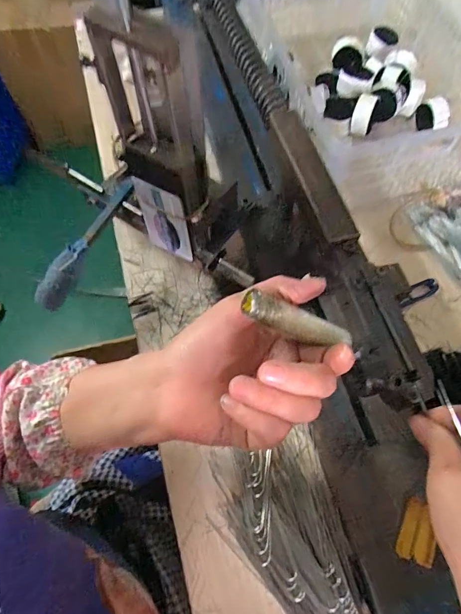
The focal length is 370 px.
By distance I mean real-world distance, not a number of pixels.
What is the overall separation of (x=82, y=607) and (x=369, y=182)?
51.6 centimetres

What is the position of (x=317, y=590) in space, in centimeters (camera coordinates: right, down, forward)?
(7.8, 25.6, 30.3)

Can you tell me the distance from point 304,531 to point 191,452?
0.138 meters

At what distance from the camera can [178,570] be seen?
35.7 centimetres

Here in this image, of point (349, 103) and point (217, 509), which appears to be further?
point (349, 103)

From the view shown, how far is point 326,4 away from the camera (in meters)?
0.665

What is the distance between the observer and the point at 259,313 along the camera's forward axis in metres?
0.218

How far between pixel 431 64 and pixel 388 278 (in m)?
0.476

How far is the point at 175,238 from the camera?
401mm

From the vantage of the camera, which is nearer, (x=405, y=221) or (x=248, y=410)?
(x=248, y=410)

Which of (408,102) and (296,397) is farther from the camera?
(408,102)

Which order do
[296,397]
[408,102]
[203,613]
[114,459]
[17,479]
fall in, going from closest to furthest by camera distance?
[296,397] → [17,479] → [203,613] → [114,459] → [408,102]

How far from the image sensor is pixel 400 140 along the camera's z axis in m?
0.449

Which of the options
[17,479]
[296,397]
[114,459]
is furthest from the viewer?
[114,459]

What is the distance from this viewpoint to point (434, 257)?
1.604 ft

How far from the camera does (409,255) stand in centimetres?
48.9

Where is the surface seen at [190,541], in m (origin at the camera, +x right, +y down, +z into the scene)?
(-0.039, 0.233, 0.349)

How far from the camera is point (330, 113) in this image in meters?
0.577

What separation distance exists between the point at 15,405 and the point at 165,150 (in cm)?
23.3

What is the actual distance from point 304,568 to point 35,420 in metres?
0.265

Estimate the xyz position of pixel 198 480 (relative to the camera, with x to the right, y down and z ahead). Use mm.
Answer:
(-33, 183, 375)

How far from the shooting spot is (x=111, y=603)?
0.795 feet

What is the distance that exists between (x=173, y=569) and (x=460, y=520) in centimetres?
29.4
